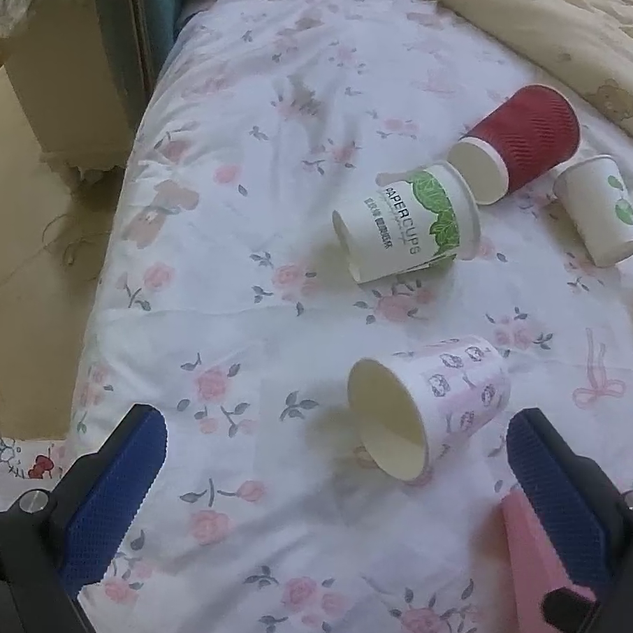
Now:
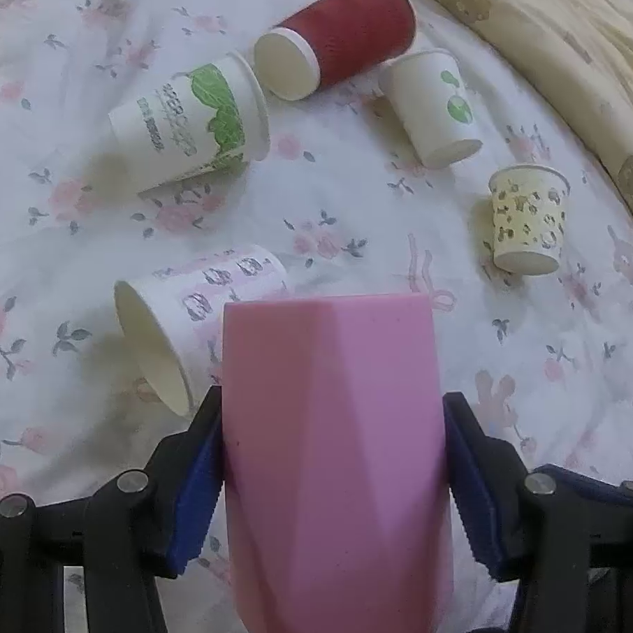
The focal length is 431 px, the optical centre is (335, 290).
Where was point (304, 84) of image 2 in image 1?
[496, 190]
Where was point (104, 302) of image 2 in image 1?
[333, 378]
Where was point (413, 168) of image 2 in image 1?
[586, 267]
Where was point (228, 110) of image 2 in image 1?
[447, 216]
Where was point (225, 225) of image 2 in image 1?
[436, 316]
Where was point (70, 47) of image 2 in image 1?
[275, 140]
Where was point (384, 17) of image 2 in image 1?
[557, 126]
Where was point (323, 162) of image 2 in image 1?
[513, 262]
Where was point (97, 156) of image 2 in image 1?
[317, 246]
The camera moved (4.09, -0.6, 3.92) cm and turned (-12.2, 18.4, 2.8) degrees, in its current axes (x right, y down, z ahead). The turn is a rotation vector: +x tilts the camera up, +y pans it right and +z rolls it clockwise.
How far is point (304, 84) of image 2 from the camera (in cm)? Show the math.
Match in image 1: (496, 190)
Lens distortion: too large to triangulate
Depth ≈ 28.9 cm
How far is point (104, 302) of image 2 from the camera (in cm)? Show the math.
Match in image 1: (333, 378)
Lens distortion: too large to triangulate
Depth ≈ 20.8 cm
